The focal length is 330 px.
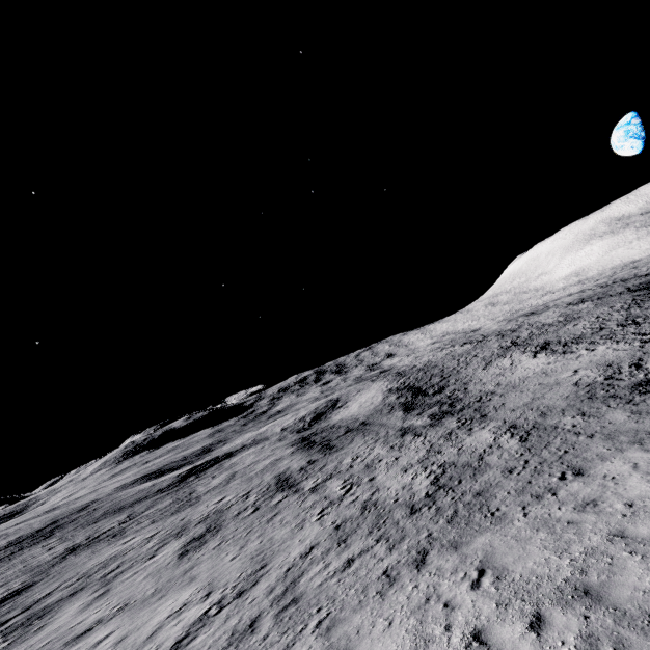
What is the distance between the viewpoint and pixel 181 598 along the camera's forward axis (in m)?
14.1

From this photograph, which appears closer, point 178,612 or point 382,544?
point 382,544

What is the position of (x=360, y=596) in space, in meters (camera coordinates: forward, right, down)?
(9.04, 0.98, 7.43)

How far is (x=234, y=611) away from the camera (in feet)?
36.9

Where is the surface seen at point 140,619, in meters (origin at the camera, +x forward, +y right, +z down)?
(13.69, -7.61, 12.21)

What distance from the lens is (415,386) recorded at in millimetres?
51892

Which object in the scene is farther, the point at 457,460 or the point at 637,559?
the point at 457,460

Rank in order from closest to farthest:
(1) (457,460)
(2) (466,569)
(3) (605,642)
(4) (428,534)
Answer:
(3) (605,642)
(2) (466,569)
(4) (428,534)
(1) (457,460)

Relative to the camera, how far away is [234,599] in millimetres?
12056

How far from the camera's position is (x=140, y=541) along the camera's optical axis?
87.7 feet

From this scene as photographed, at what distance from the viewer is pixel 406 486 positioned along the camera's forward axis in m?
17.1

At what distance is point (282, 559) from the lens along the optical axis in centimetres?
1395

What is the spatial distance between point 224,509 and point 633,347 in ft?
126

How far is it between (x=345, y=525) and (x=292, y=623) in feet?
20.4

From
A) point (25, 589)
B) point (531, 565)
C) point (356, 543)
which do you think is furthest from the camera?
point (25, 589)

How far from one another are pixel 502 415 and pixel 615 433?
32.4 ft

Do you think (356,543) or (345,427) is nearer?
(356,543)

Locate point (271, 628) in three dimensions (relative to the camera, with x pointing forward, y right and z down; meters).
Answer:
(9.21, -1.48, 8.48)

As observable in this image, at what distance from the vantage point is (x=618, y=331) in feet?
125

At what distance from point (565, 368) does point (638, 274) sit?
64998 mm

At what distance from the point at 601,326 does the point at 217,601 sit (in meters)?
52.4

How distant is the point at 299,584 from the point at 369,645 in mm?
5116

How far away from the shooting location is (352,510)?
16596mm
